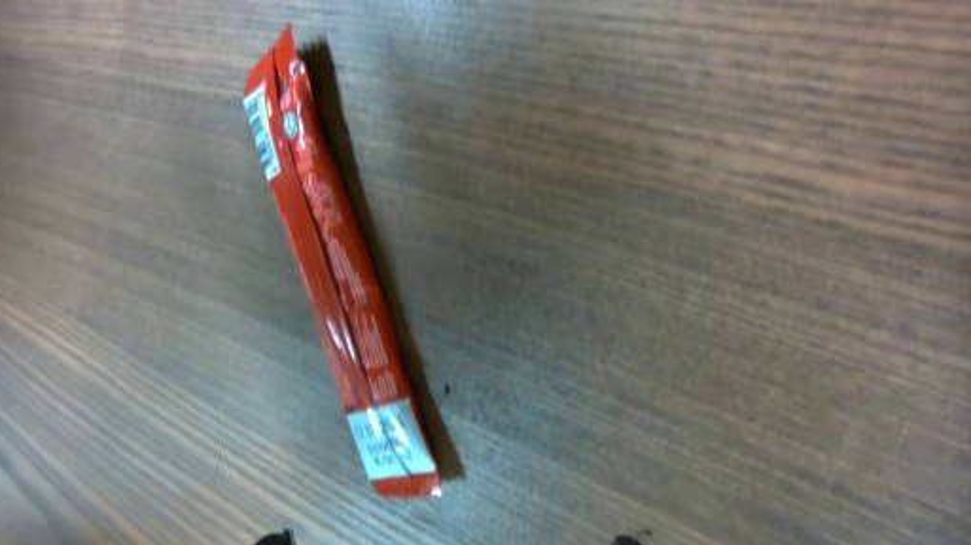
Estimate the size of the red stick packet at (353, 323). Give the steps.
Actual size ≈ 15.4 cm
Endpoints: (264, 57), (412, 496)
Apparent size = sqrt((412 - 264)^2 + (496 - 57)^2) = 463 px
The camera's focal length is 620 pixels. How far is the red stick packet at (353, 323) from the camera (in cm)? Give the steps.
Depth = focal length * actual size / apparent size = 620 * 15.4 / 463 = 20.6 cm
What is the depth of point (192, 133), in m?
0.240
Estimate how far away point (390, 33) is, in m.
0.184
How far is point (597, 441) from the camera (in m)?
0.172
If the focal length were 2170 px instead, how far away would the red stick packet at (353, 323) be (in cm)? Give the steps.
Depth = focal length * actual size / apparent size = 2170 * 15.4 / 463 = 72.2 cm
